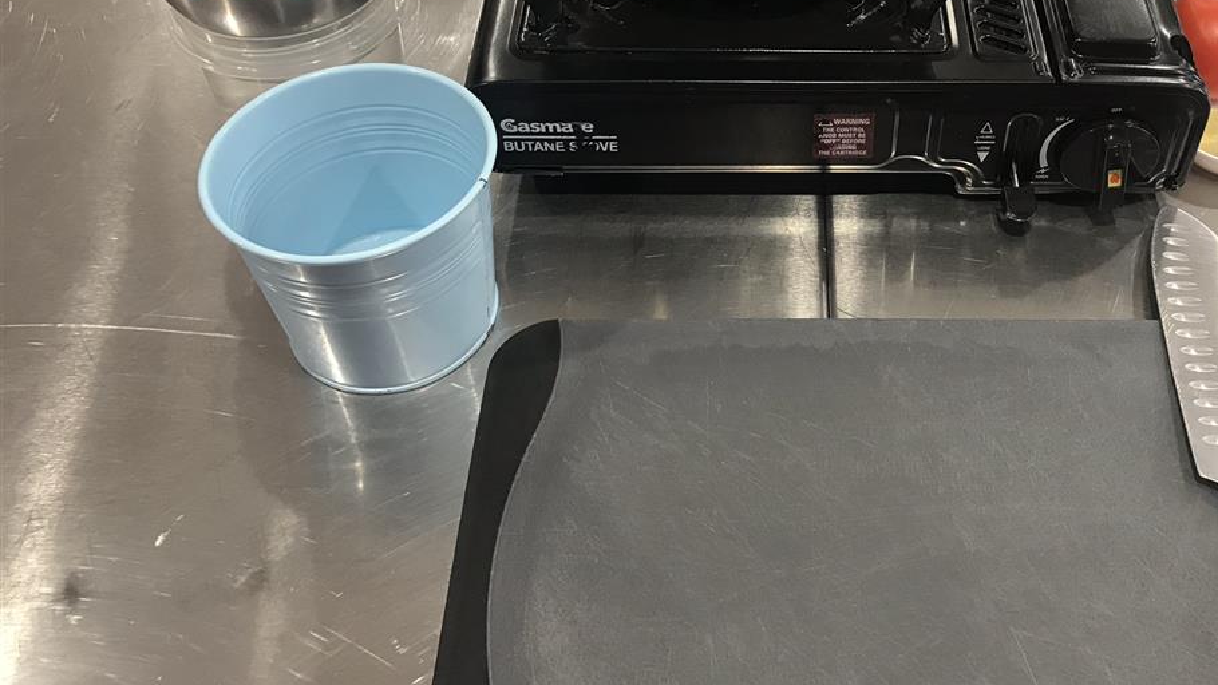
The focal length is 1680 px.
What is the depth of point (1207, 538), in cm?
74.9
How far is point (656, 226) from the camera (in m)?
0.873
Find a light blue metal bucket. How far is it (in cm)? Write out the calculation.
Location: (363, 221)
Endpoints: (308, 76), (424, 381)
Size in pixels = sqrt((424 - 308)**2 + (381 - 76)**2) = 326 px
Real size ~ 15.1 cm
Distance = focal length * real size / size in pixels = 1680 * 15.1 / 326 = 77.8 cm
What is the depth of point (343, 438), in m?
0.783
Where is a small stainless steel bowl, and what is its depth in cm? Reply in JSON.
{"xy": [252, 4], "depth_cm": 89.4}
